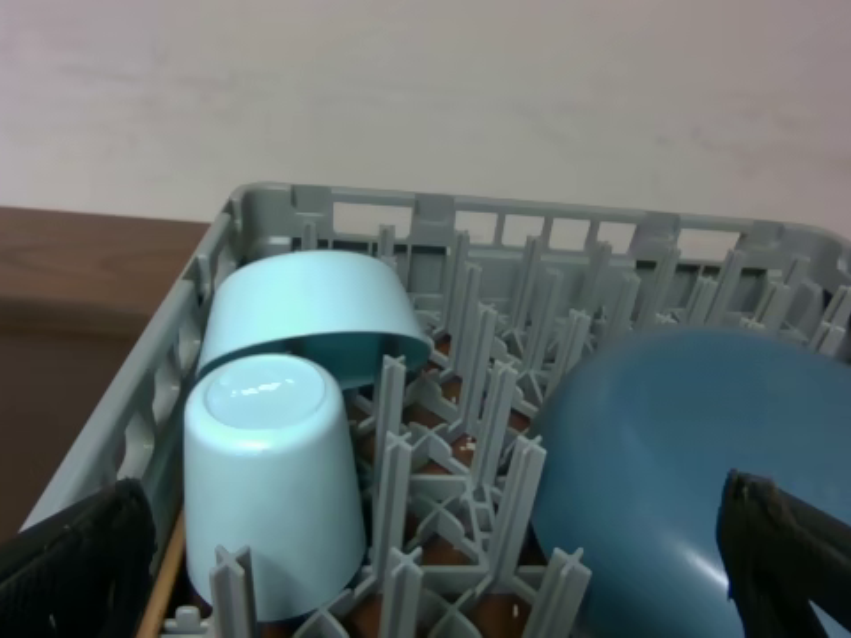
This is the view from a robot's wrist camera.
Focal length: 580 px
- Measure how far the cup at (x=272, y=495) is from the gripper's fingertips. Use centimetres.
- 11.8 centimetres
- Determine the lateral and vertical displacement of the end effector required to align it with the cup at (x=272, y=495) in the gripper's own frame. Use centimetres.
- left by 5.2 centimetres, down by 6.7 centimetres
